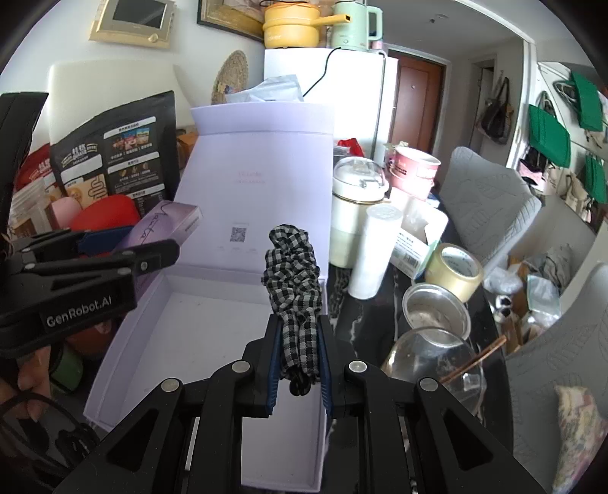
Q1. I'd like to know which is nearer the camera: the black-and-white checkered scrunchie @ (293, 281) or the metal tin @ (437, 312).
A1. black-and-white checkered scrunchie

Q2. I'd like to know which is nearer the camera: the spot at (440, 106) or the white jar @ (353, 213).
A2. white jar @ (353, 213)

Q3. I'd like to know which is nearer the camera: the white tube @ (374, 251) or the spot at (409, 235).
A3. white tube @ (374, 251)

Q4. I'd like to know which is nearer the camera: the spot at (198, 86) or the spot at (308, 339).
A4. spot at (308, 339)

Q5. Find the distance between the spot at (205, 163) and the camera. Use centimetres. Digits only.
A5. 31.3

